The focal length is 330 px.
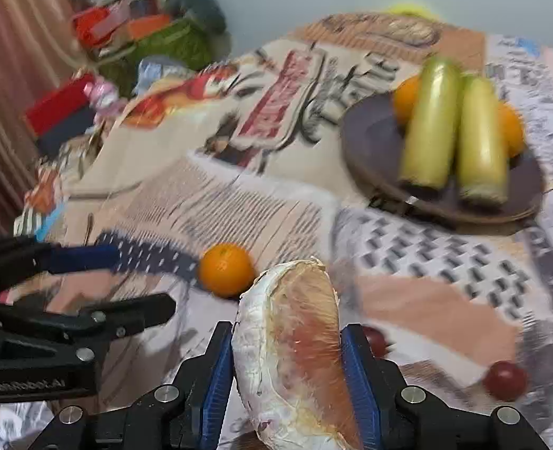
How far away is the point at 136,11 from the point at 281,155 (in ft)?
4.774

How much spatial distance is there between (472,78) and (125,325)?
0.286 m

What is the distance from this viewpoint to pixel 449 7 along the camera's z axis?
3.054 feet

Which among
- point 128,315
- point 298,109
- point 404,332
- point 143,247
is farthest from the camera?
point 298,109

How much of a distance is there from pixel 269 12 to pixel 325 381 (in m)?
1.591

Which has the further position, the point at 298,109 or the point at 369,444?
the point at 298,109

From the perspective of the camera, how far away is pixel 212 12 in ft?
4.299

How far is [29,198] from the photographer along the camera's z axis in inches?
22.45

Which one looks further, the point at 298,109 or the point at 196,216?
the point at 298,109

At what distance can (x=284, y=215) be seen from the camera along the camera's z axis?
242 millimetres

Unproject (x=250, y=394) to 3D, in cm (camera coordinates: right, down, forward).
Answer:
(-0.9, 5.3, 9.3)

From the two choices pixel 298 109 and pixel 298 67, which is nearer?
pixel 298 109

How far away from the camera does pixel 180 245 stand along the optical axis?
0.232 meters

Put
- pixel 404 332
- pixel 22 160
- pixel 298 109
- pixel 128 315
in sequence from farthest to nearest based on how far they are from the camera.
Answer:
pixel 22 160 → pixel 298 109 → pixel 404 332 → pixel 128 315

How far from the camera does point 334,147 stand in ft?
0.936

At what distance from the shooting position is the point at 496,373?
5.24 inches

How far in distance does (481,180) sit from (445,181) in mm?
26

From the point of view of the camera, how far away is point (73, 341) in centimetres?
10.9

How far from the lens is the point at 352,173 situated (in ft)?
0.861

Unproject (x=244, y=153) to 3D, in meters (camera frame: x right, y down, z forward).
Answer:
(-0.031, -0.068, 0.304)

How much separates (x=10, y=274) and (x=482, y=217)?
30.0cm

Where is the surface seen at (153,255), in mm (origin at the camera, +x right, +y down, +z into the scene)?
(-93, 21, 233)

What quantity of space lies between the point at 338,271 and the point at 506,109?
21.5 centimetres
